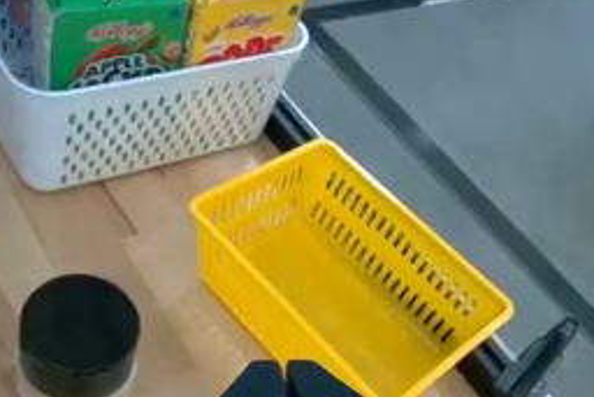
The width across the yellow bin seen at (358, 298) works out to 15.9 centimeters.
Given the green box seen at (110, 10) and the yellow bin seen at (358, 298), the farther one from the lens is the yellow bin.
